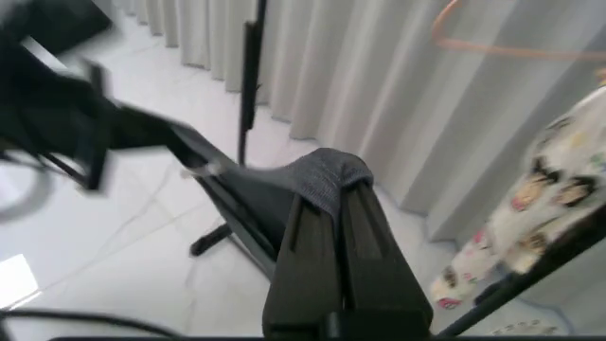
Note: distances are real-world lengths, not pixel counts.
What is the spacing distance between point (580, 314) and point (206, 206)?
141.2cm

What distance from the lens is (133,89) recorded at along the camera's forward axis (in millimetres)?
1666

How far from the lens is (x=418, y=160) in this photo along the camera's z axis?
1.224 meters

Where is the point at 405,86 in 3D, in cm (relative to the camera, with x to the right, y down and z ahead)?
(39.0, -30.9, 112.6)

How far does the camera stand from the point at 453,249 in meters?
1.258

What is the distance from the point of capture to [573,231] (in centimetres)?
44.5

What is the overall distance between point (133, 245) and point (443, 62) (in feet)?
4.011

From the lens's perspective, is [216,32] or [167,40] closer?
[216,32]

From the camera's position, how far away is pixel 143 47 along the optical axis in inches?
78.81

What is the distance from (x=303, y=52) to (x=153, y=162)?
2.728 feet

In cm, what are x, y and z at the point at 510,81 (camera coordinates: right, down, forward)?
(63.8, -26.7, 91.2)

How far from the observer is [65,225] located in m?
1.038

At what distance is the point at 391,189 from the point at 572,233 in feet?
3.111

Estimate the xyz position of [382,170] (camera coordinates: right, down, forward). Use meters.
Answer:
(0.371, -0.001, 1.385)

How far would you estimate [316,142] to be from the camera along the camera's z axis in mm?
1607

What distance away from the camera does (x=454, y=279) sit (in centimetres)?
42.6

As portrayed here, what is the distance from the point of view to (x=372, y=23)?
43.95 inches

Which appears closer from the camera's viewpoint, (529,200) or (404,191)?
(529,200)

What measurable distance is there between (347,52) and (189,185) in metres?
0.852

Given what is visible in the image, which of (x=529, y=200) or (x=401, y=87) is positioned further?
(x=401, y=87)

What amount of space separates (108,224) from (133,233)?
9.5 cm

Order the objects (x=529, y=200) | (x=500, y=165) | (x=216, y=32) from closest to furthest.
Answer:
(x=529, y=200) → (x=500, y=165) → (x=216, y=32)

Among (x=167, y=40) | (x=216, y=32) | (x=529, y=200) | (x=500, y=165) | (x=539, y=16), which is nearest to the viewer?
(x=529, y=200)
